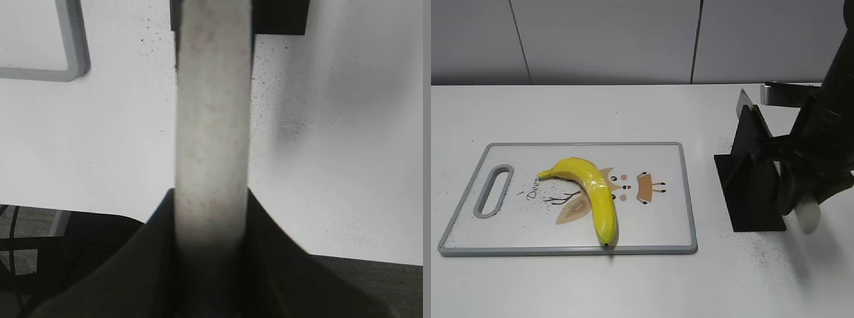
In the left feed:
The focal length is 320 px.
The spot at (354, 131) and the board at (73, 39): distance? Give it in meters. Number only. 0.189
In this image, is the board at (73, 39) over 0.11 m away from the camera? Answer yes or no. Yes.
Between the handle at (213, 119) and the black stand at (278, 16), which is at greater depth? black stand
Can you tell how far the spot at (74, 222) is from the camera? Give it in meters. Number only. 0.547
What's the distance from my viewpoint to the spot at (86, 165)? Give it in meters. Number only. 0.260
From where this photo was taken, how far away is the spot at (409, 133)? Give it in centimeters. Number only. 21.4
